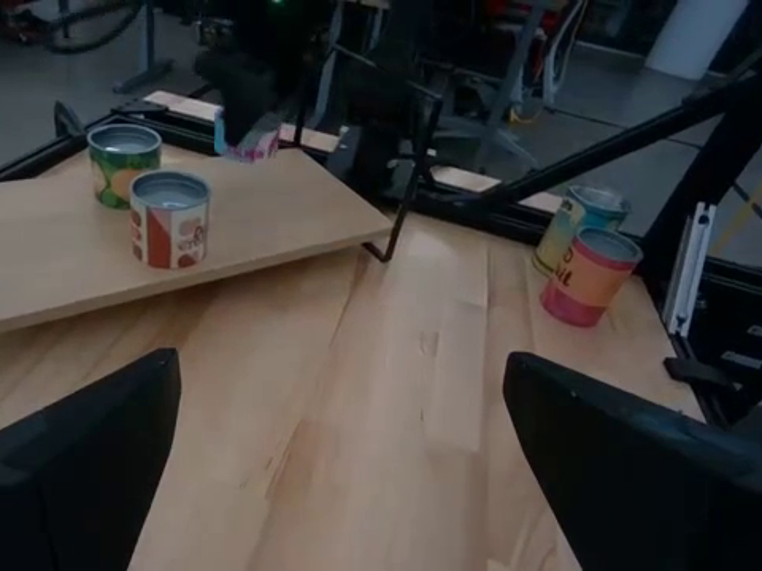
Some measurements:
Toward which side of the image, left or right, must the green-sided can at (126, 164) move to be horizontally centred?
Right.
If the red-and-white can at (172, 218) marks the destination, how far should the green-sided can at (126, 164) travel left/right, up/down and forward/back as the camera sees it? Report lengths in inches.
Right: 2.2in / down: 2.2in / back: 2.4in.
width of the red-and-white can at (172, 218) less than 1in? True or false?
False.
